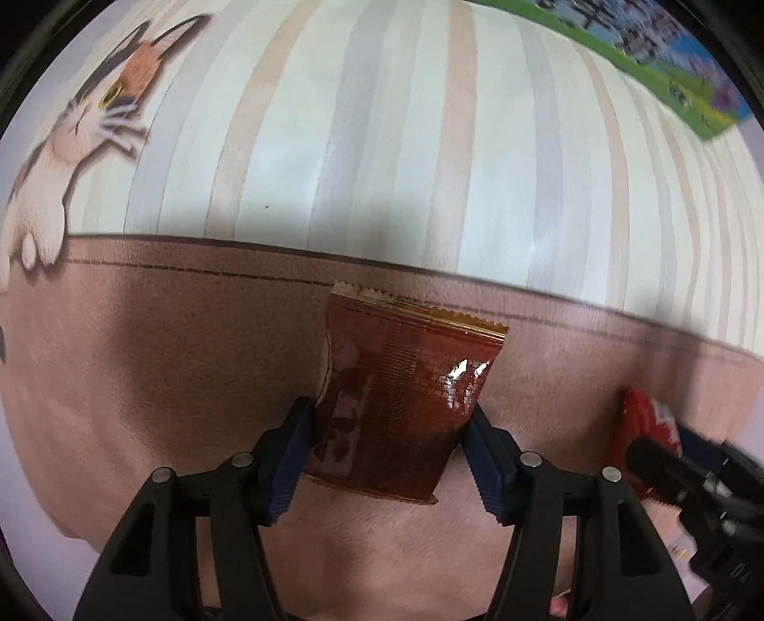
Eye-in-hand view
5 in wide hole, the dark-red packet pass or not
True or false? True.
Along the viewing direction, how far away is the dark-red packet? 3.6 in.
